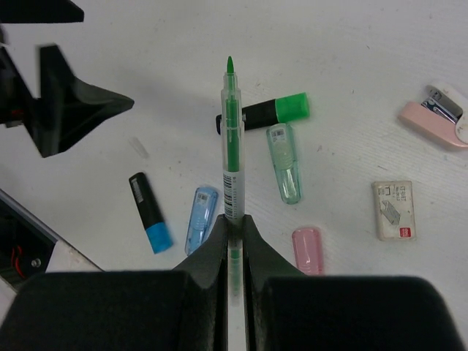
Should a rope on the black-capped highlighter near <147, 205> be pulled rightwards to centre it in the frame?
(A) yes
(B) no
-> A
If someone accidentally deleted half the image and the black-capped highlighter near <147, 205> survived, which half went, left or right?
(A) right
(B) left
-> A
